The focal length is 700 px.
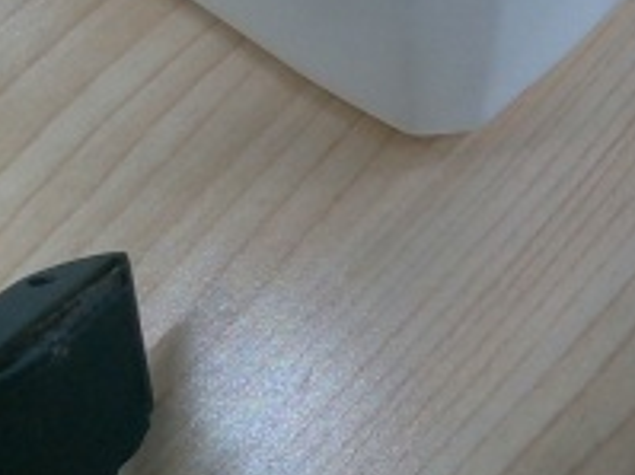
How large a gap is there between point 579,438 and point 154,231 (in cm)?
7.1

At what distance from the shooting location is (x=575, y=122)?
0.367 feet

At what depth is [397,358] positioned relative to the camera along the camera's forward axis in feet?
0.323

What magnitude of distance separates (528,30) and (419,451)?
0.057 meters

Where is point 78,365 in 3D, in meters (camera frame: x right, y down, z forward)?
(-0.024, 0.013, 0.075)

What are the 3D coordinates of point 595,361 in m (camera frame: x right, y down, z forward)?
(0.040, 0.018, 0.093)

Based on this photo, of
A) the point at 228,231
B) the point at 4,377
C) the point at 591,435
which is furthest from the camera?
the point at 228,231

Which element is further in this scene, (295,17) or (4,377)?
(295,17)

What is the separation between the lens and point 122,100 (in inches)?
4.97

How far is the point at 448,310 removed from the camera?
10.0cm

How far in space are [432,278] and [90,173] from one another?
0.190 feet

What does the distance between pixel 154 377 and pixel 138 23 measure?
0.066 meters

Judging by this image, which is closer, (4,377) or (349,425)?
(4,377)

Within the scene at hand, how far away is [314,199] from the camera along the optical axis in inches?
4.42

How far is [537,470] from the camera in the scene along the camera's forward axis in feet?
0.289

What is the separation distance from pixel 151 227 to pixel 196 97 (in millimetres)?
25

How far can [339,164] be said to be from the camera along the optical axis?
115 mm

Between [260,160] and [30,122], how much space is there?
0.040 metres

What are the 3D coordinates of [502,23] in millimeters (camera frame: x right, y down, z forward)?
(22, -25, 80)

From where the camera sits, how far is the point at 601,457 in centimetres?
8.7

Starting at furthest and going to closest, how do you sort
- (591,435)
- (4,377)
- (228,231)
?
(228,231) → (591,435) → (4,377)

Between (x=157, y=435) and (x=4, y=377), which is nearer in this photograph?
(x=4, y=377)

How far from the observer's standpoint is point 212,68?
0.417 feet
